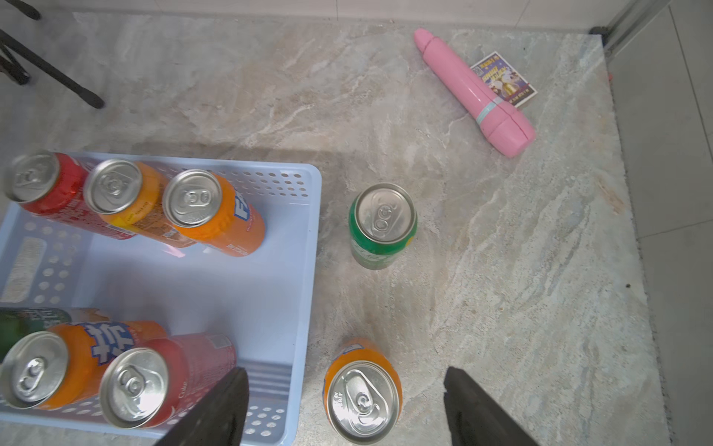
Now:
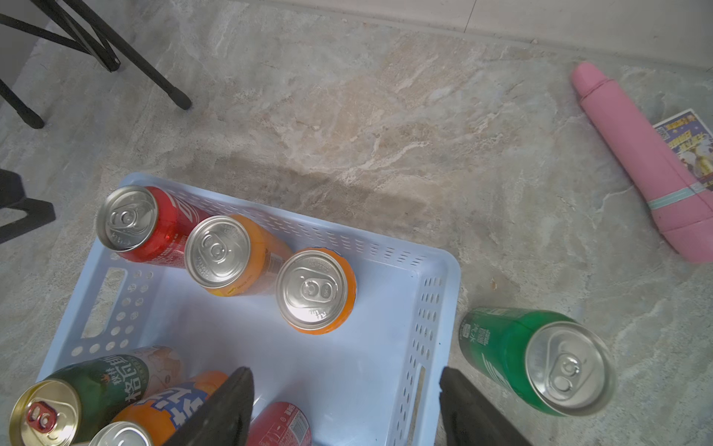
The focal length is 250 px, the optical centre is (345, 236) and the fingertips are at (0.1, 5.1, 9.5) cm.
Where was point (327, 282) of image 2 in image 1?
[205, 191]
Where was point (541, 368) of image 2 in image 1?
[367, 218]
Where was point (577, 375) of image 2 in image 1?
[390, 216]
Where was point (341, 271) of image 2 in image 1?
[216, 182]
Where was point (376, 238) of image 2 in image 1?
[255, 165]
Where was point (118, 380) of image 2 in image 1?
[36, 317]
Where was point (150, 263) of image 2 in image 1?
[60, 218]
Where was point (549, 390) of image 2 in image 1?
[373, 231]
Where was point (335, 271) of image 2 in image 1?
[211, 182]
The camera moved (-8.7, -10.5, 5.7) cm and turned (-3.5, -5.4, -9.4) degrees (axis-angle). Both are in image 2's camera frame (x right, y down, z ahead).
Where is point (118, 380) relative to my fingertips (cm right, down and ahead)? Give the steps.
Match in image 1: (36, 317)
Lens distortion: small
Corrected for the turn = (36, 317) rotated by (3.5, 5.4, 9.4) degrees = (86, 250)
Shift in y = 250 - 380 = -130 px
Pixels from centre = 250 - 236 = 14 px
Depth = (focal length * move down - pixels from centre * move ahead) / shift = (250 * (-10.5) - 14 * 5.7) / (-130) = (-2625 - 79.8) / (-130) = -2704.8 / (-130) = 20.8 cm
Right of the camera: about -18.9 cm
Down from the camera: about 11.1 cm
From the fingertips = (right, down, depth) - fingertips = (-18.9, 11.1, 20.8) - (0.1, 5.1, 9.5) = (-19.0, 6.0, 11.3) cm
Between the fingers? no
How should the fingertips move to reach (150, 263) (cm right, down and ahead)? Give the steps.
Match in image 1: (60, 218)
Lens distortion: small
Corrected for the turn = (60, 218) rotated by (3.5, 5.4, 9.4) degrees = (113, 164)
Shift in y = 164 - 263 = -99 px
Pixels from centre = 164 - 236 = -72 px
Depth = (focal length * move down - pixels from centre * move ahead) / shift = (250 * (-10.5) - (-72) * 5.7) / (-99) = (-2625 - (-410.4)) / (-99) = -2214.6 / (-99) = 22.4 cm
Right of the camera: about -17.5 cm
Down from the camera: about 2.2 cm
From the fingertips = (right, down, depth) - fingertips = (-17.5, 2.2, 22.4) - (0.1, 5.1, 9.5) = (-17.6, -2.9, 12.9) cm
Between the fingers? no
